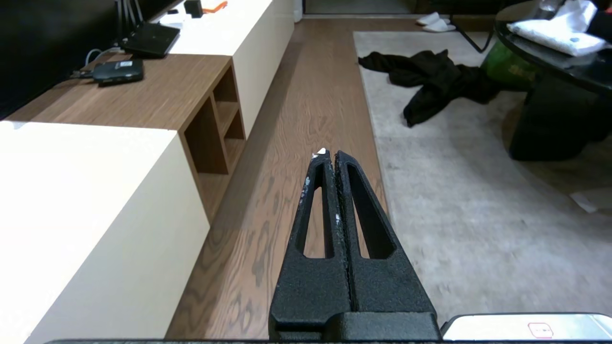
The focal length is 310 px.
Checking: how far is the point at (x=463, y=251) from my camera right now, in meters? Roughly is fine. 0.84 meters, roughly.
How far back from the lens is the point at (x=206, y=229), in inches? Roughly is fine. It's about 30 inches away.
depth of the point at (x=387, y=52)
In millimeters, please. Estimated at 1854 millimeters.
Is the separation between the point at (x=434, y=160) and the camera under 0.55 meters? no
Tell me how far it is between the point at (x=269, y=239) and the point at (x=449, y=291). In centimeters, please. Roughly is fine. Approximately 48 centimeters.
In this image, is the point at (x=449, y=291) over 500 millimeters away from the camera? yes
